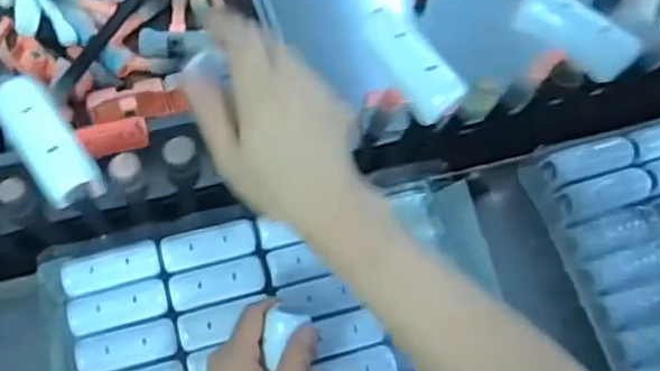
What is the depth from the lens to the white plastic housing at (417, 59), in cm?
41.3
